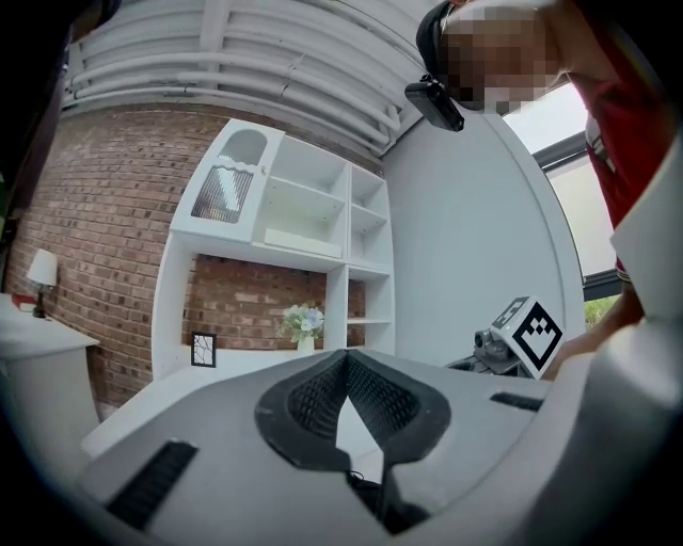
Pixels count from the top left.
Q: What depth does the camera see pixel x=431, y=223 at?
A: 108.7 centimetres.
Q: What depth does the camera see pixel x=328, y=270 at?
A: 86.3 centimetres.
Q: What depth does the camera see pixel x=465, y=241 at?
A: 87.5 centimetres.
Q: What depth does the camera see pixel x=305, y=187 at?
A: 69.1 centimetres.
